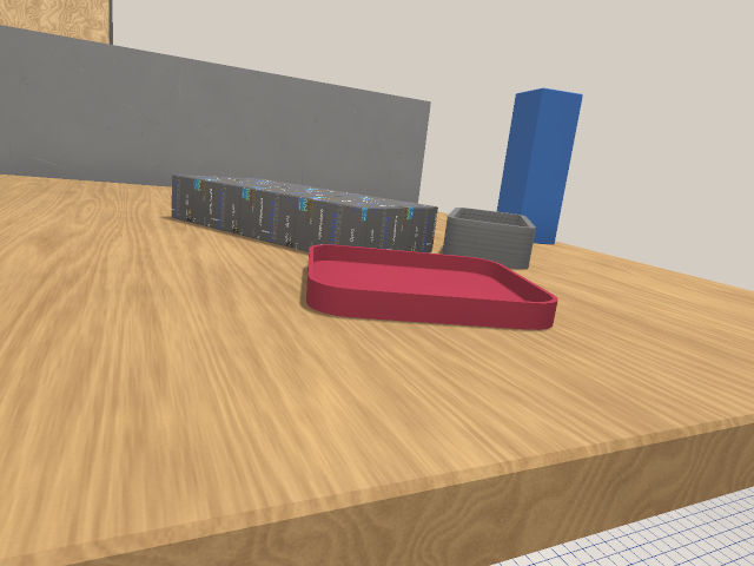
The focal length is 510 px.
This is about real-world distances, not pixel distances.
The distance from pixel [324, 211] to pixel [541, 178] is 29 cm.
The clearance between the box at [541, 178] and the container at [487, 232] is 4 cm.
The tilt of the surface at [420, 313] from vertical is 0°.
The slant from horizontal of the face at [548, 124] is 90°.
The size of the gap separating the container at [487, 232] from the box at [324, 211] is 1 cm.
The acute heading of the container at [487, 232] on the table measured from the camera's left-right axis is 78°.
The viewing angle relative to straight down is 77°.
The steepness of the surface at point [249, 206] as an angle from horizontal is 90°.
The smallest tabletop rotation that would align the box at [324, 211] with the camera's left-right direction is 35°.
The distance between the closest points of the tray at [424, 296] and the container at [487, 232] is 5 cm.
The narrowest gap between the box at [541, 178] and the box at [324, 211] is 17 cm.
